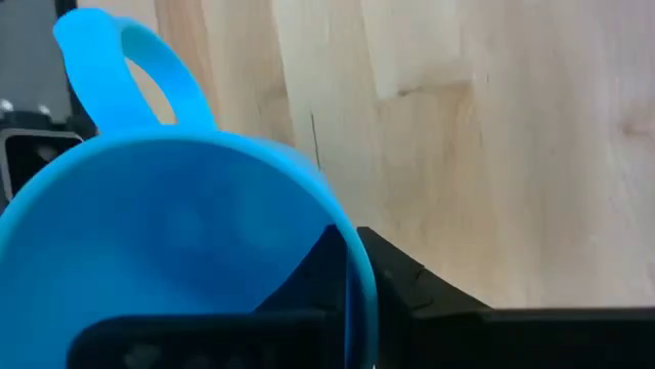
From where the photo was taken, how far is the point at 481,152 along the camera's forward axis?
0.148m

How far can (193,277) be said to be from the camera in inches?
4.88

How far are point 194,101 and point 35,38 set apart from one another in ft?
0.662

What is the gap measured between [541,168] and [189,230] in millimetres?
145

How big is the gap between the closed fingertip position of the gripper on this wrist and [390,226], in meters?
0.057

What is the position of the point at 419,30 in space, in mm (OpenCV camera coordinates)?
(43, -72, 154)

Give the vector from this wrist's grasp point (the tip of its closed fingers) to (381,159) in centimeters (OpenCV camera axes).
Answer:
(1.6, -3.1, 5.3)

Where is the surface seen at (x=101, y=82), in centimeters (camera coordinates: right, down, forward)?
(-5.8, -2.6, 8.5)

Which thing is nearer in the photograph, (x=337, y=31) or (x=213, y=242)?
(x=213, y=242)

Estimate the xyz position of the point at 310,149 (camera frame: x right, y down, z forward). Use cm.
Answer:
(-0.8, -1.8, 17.4)

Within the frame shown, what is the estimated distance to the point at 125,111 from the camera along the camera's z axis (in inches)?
3.43

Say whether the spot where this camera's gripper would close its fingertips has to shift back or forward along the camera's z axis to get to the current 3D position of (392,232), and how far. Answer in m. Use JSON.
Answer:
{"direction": "forward", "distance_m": 0.053}

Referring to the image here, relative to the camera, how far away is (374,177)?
0.538ft

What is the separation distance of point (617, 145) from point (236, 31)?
0.617 ft

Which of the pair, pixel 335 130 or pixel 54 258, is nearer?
pixel 54 258

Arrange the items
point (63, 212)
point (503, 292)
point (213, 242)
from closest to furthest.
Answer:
point (63, 212)
point (213, 242)
point (503, 292)

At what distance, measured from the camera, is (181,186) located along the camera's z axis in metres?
0.113

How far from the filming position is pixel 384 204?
163 millimetres

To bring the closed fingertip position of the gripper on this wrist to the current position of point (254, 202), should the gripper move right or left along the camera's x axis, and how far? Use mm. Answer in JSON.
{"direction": "left", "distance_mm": 37}

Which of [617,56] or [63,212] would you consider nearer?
[63,212]

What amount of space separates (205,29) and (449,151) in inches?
5.98

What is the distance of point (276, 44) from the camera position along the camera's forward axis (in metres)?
0.177

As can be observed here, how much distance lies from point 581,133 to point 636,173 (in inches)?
0.97

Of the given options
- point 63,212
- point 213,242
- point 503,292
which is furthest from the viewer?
point 503,292

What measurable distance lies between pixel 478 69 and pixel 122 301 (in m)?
0.165

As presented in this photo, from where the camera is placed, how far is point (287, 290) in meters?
0.065

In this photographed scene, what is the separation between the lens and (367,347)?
0.077 metres
